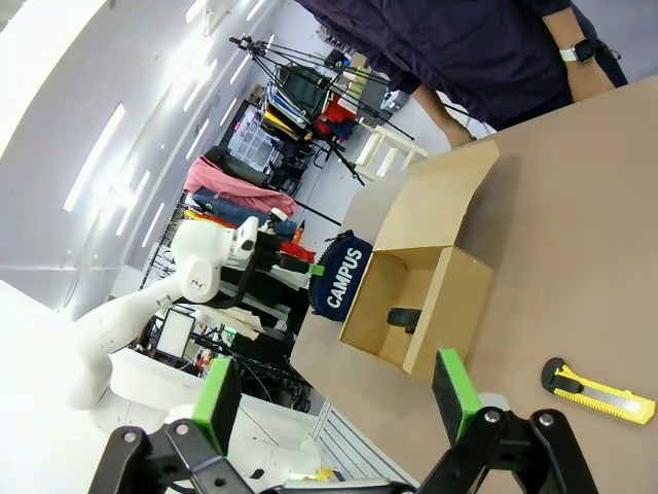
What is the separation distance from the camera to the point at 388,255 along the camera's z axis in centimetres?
69.4

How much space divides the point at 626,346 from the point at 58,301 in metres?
4.284

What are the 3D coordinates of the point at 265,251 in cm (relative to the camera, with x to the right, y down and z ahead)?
(-14.3, -0.7, 82.0)

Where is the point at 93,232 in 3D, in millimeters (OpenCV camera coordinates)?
(-2662, -252, 3615)

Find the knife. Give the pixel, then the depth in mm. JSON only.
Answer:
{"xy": [600, 397], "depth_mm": 275}

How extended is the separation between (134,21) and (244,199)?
173.1cm

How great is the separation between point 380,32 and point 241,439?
3.260ft

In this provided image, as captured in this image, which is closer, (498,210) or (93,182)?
(498,210)

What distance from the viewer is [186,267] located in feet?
2.505

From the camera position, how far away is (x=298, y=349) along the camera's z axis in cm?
107.5

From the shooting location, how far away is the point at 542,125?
51.2 centimetres

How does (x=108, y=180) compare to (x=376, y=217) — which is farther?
(x=108, y=180)

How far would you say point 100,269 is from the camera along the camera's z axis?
14.620 ft

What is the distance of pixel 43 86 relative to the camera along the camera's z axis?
5.075ft

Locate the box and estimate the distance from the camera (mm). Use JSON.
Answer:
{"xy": [451, 283], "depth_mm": 477}

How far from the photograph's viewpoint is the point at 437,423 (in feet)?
1.552

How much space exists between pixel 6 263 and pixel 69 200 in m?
0.903

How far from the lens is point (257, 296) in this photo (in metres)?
2.060

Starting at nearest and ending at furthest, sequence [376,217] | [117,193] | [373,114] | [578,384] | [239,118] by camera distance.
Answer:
[578,384]
[376,217]
[373,114]
[117,193]
[239,118]
